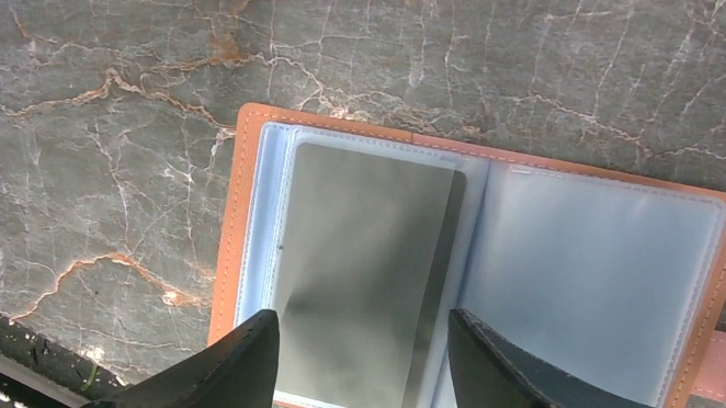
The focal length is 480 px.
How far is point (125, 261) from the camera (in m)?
0.183
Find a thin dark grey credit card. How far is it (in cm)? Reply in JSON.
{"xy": [374, 203], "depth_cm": 15.3}
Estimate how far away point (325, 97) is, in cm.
15.6
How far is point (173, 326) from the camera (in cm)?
18.4
